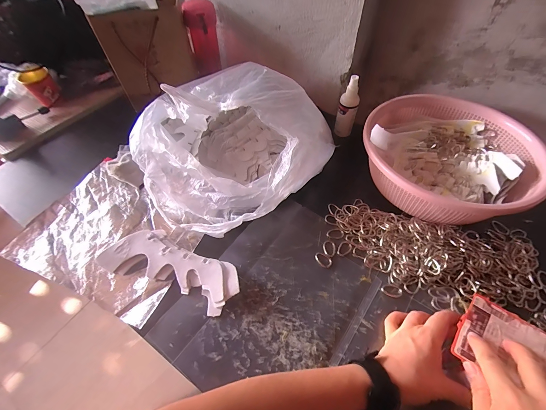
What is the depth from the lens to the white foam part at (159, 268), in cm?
41.9
